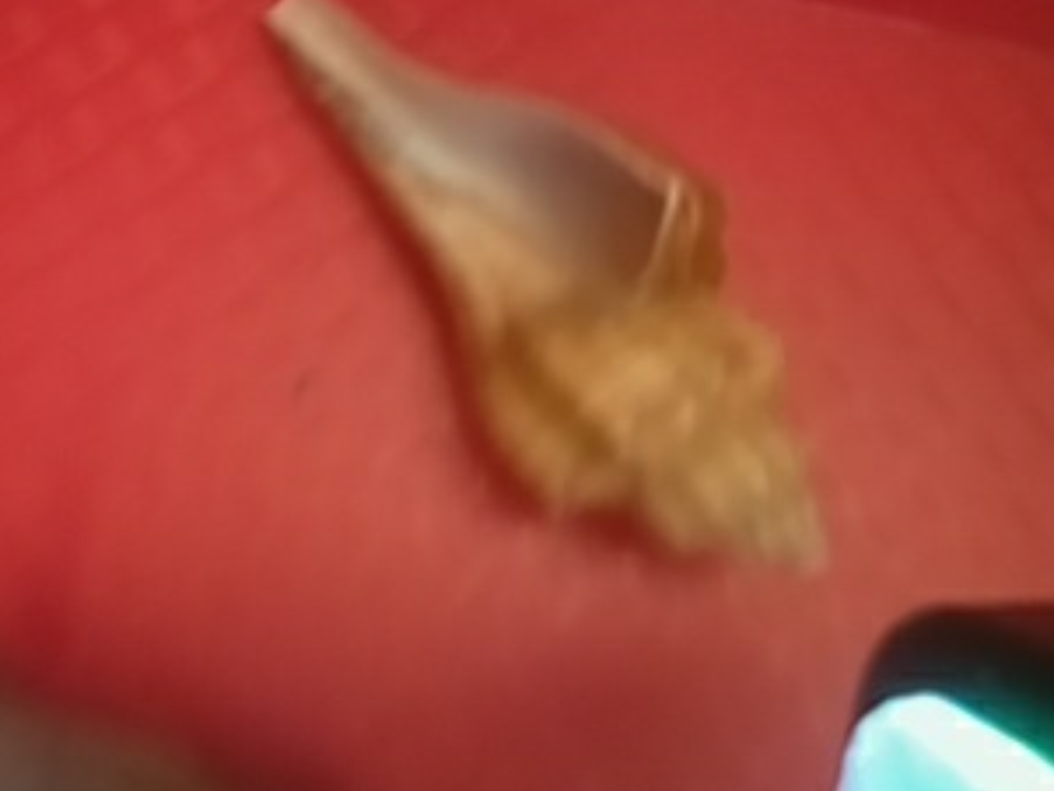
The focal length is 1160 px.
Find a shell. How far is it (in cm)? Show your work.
Location: (569, 292)
Endpoints: (452, 329), (709, 193)
Size in the image = √((709 − 452)² + (329 − 193)²) = 291 px
Physical size ≈ 2.9 cm
Depth = focal length × physical size ÷ size in the image = 1160 × 2.9 ÷ 291 = 11.6 cm
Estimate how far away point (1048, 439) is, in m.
0.13
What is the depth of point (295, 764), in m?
0.12
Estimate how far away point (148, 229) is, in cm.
13.7
